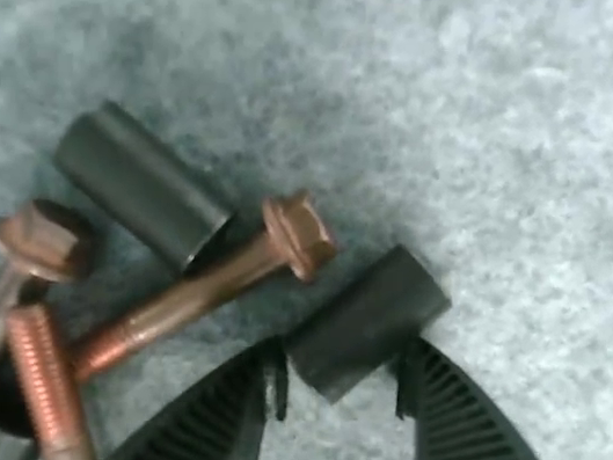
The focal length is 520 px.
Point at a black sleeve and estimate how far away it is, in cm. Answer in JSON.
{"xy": [365, 316], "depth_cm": 11.0}
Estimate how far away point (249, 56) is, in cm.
11.4
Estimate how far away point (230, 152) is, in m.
0.115
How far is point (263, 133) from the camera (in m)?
0.115
